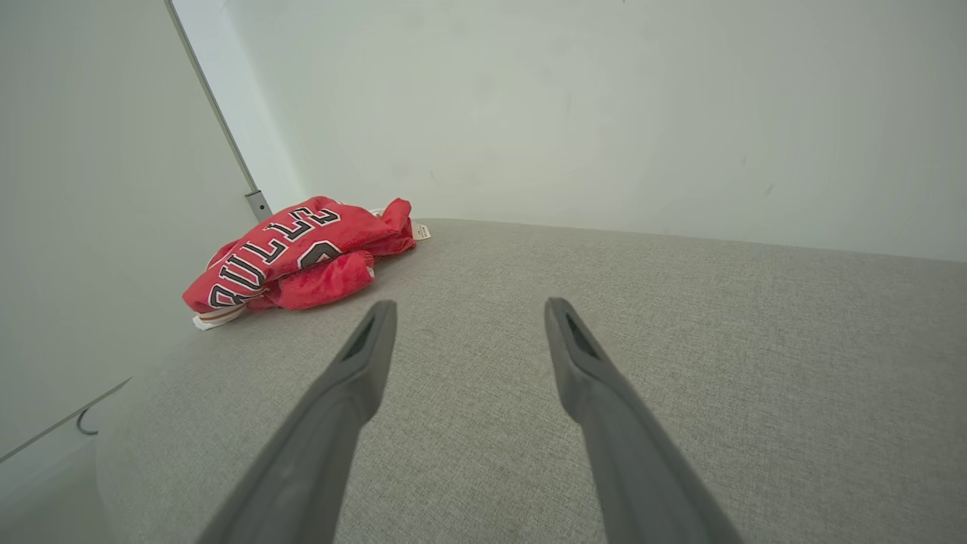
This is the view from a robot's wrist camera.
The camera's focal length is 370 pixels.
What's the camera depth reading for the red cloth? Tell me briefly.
Roughly 37.7 cm.
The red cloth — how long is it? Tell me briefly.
I make the red cloth about 26.1 cm.
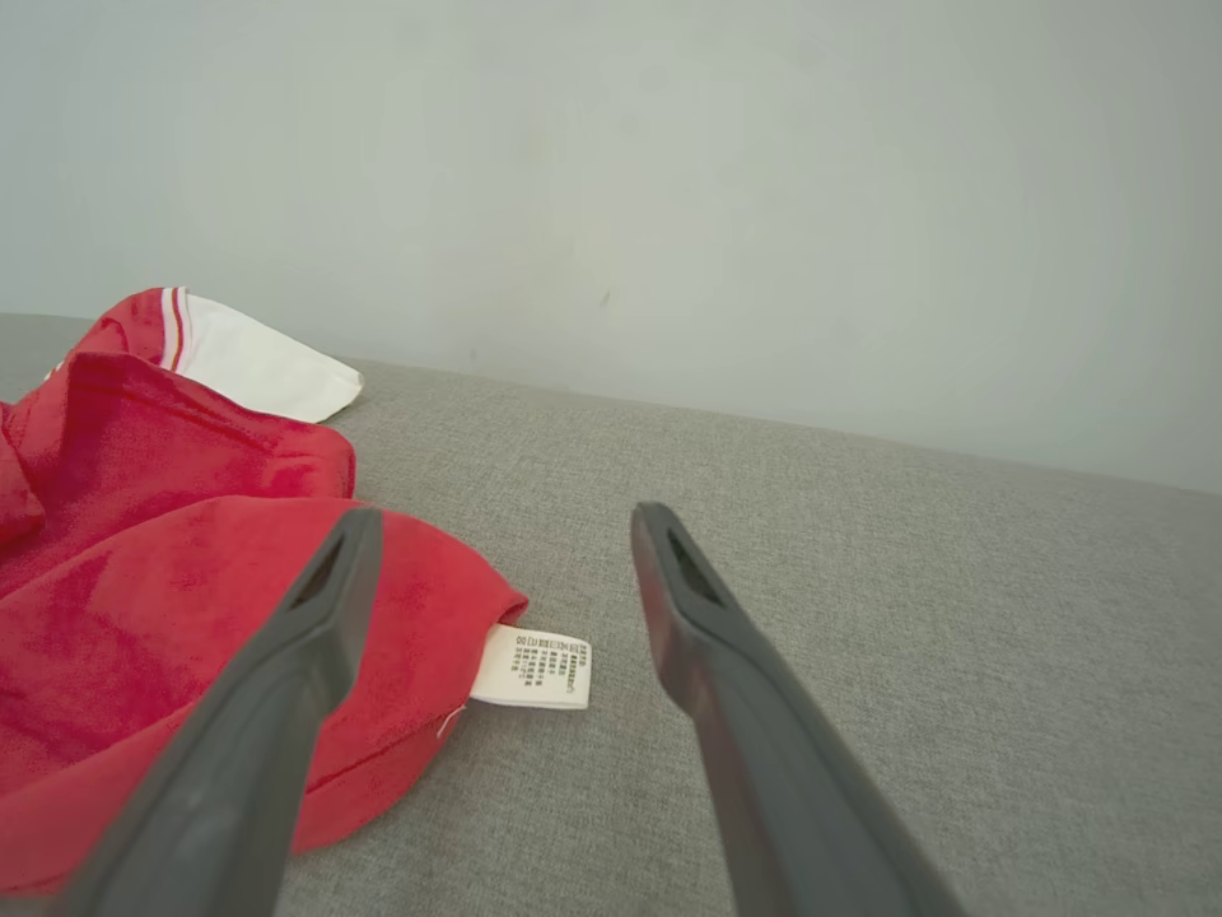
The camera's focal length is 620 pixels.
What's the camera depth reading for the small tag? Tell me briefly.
Roughly 18.1 cm.
